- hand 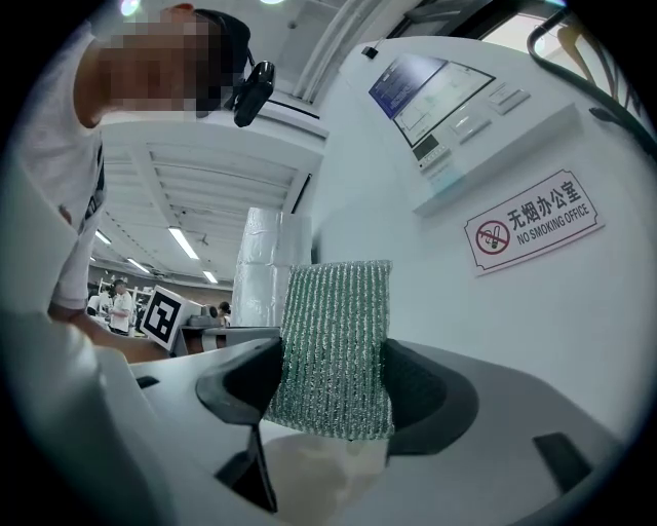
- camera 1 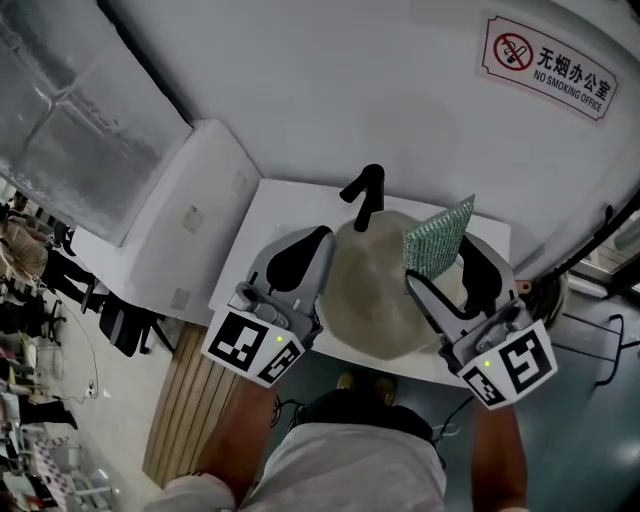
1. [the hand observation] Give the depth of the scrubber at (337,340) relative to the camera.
Its depth is about 0.088 m.
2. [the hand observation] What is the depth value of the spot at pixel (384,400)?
Depth: 0.067 m.
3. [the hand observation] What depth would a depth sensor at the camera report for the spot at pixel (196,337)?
Roughly 0.138 m.
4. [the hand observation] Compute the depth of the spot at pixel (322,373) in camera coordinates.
0.078 m.
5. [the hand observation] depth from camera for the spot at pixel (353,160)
0.702 m or so.
